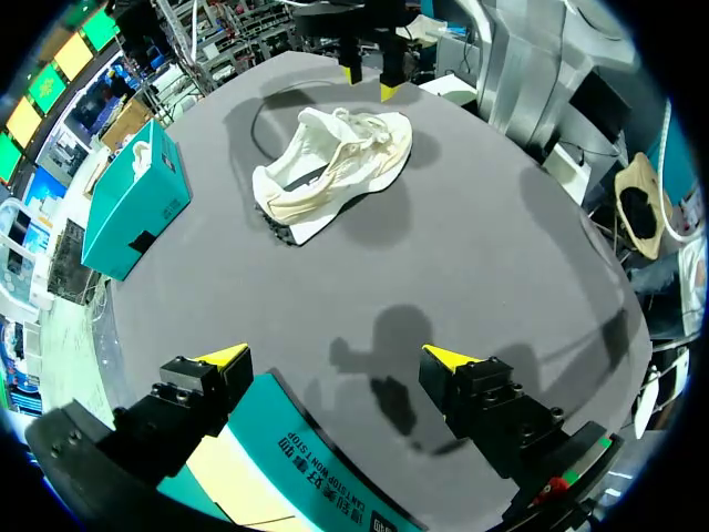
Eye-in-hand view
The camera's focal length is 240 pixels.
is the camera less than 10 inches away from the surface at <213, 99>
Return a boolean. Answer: False
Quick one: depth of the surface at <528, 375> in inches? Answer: Roughly 9.0 inches from the viewpoint.
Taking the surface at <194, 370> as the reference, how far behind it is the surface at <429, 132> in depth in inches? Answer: by 12.8 inches
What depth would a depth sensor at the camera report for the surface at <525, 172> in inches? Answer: The surface at <525, 172> sits about 13.0 inches away.
